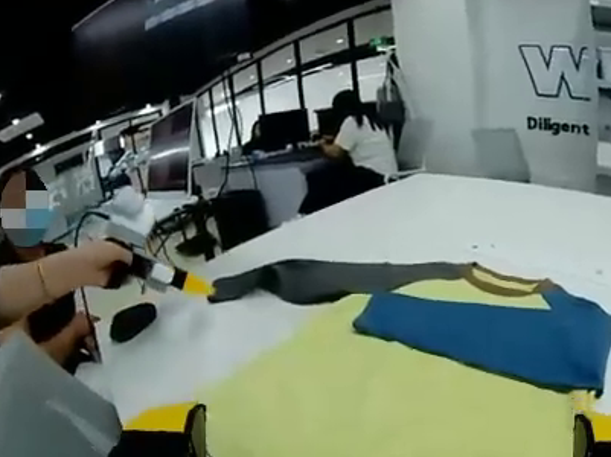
pixel <410, 137> / pixel <110, 332> distance (metres)	2.2
larger camera distance pixel <110, 332> or pixel <410, 137>	pixel <410, 137>
pixel <334, 377> range from camera (metres)	0.3
dist pixel <293, 218> to pixel <334, 377> (metres)	2.2
foreground pick, pixel <212, 104> vs pixel <328, 17>	pixel <328, 17>
